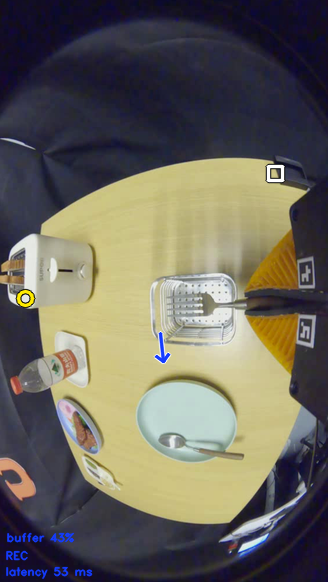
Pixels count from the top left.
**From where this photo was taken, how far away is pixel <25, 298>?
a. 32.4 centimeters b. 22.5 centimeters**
b. 22.5 centimeters

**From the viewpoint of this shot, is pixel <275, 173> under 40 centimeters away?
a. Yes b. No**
a. Yes

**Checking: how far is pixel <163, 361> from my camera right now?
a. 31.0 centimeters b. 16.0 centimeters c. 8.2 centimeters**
a. 31.0 centimeters

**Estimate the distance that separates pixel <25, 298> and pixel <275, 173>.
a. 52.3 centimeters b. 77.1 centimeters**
a. 52.3 centimeters

